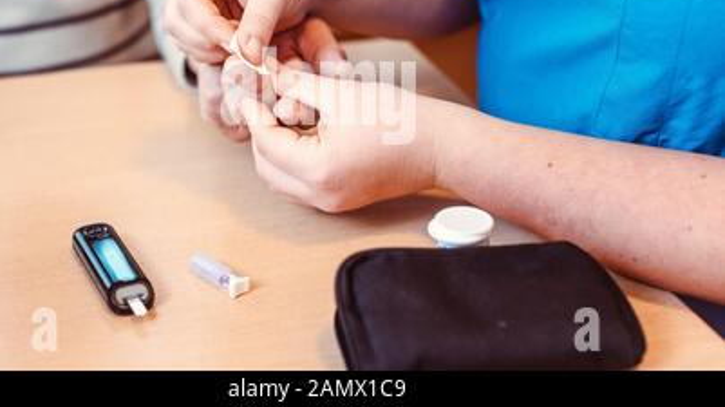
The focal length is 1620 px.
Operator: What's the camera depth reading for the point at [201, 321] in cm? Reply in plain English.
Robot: Approximately 91.8 cm.
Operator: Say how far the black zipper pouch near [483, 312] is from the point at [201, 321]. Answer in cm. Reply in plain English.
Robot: About 16.4 cm apart.
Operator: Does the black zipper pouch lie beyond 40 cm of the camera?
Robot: Yes
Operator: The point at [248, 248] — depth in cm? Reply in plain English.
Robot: Its depth is about 98.5 cm.
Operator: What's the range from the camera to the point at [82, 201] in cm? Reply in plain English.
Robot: Close to 103.7 cm.
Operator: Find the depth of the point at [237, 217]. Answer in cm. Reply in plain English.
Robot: I'd say 101.8 cm.
